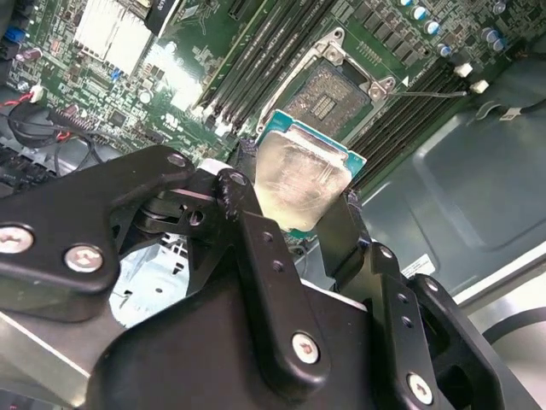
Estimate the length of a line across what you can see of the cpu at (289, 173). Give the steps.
Actual span ≈ 4.0 cm
Edges: (256, 154), (333, 199)
Span in pixels = √((333 - 256)² + (199 - 154)²) = 89 px
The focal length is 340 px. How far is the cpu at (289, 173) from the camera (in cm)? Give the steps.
Depth = focal length · actual span / span in pixels = 340 · 4.0 / 89 = 15.3 cm
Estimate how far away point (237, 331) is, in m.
0.067
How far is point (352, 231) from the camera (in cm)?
13.2
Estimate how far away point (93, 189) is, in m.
0.077
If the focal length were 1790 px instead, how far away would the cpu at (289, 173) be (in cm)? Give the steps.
Depth = focal length · actual span / span in pixels = 1790 · 4.0 / 89 = 80.4 cm
